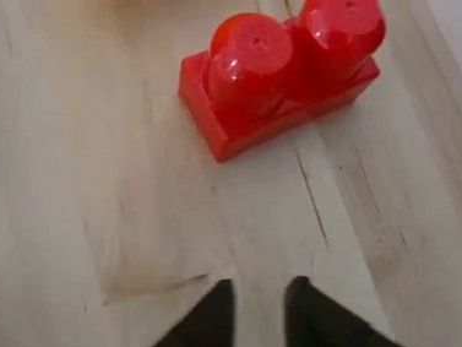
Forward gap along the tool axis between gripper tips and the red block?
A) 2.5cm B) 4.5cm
A)
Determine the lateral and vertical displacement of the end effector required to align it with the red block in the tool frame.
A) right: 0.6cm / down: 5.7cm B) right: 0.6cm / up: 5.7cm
B)
